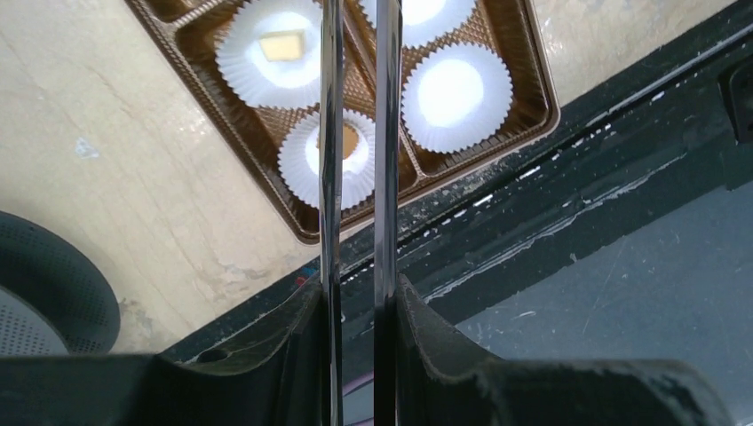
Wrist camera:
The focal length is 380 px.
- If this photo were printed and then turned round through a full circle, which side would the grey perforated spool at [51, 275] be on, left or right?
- left
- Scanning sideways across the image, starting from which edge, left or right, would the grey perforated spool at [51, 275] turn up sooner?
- left
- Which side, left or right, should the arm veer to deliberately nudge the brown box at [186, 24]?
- left
